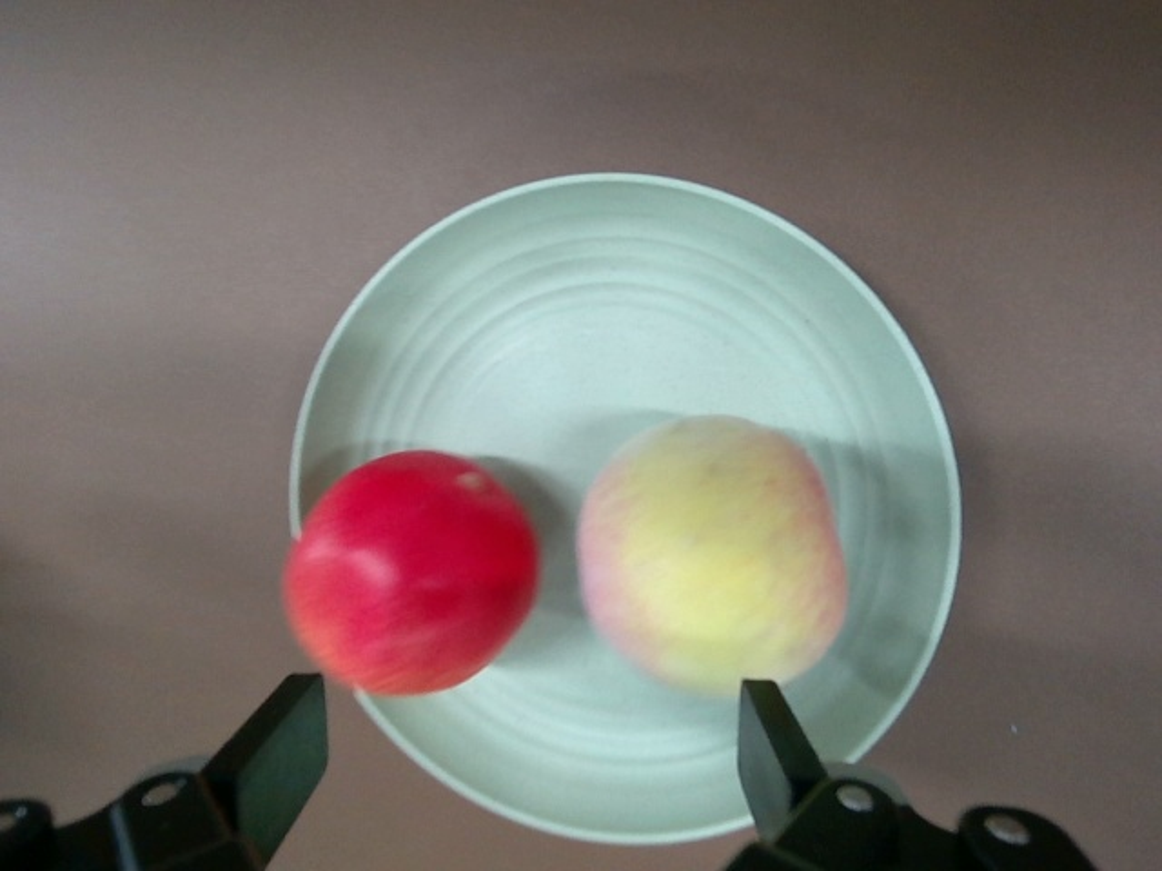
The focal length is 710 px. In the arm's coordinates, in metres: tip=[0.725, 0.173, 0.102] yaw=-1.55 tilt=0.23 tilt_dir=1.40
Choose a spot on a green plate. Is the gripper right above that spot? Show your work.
Green plate: at (600, 291)
Going straight down, the gripper lands at: (584, 626)
Gap right in the image: about -0.004 m
Gap up in the image: about 0.106 m
Image right, in the arm's axes = (cos(yaw), sin(yaw)) = (cos(-1.55), sin(-1.55)) = (0.021, -1.000)
Image up, in the arm's axes = (-sin(yaw), cos(yaw)) = (1.000, 0.021)
Move = gap right * image right + gap up * image up = -0.004 * (0.021, -1.000) + 0.106 * (1.000, 0.021) = (0.106, 0.006) m
Target = tip + move = (0.725, 0.173) + (0.106, 0.006) = (0.831, 0.179) m
Distance to move = sqrt(0.106^2 + 0.006^2) = 0.106 m
Lined up (within 0.02 m)? 0.106 >= 0.02, so no
